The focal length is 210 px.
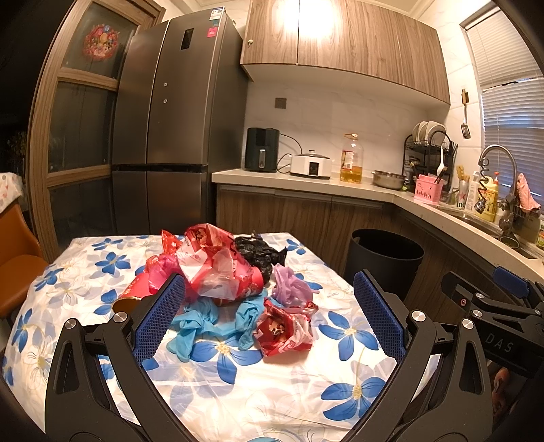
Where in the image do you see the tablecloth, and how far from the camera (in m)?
[238, 384], 0.188 m

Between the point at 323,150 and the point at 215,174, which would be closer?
the point at 215,174

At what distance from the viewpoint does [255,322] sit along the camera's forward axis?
27.3cm

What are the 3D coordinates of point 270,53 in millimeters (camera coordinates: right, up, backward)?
(7, 1037, -1020)

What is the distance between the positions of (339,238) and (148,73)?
1439 mm

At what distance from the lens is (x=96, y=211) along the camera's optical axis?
996 mm

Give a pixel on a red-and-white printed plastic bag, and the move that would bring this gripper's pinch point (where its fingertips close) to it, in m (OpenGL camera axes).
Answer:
[214,262], offset (-0.083, -0.034, -0.169)

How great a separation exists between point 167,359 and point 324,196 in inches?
38.16

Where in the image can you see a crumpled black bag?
(258, 252)

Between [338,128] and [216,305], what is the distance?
4.931 feet

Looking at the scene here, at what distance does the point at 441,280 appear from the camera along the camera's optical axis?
0.50 meters

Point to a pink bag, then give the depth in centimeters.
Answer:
[160, 272], 29.4 centimeters

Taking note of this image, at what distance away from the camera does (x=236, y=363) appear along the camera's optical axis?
0.726ft

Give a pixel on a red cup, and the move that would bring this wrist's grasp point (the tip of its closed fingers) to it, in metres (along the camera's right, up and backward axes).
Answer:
[133,292], offset (-0.195, -0.075, -0.104)

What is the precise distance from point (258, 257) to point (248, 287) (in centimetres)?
8.4

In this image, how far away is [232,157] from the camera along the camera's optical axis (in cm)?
135.4

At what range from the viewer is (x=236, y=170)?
1305mm

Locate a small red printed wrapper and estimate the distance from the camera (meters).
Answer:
(284, 332), 0.248 meters

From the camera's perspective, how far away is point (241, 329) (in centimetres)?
25.8

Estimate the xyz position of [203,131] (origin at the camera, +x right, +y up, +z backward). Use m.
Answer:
(-0.315, 0.400, -0.886)

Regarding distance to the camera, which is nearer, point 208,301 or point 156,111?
point 208,301

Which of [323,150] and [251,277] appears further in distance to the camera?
[323,150]

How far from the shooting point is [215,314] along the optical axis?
287mm
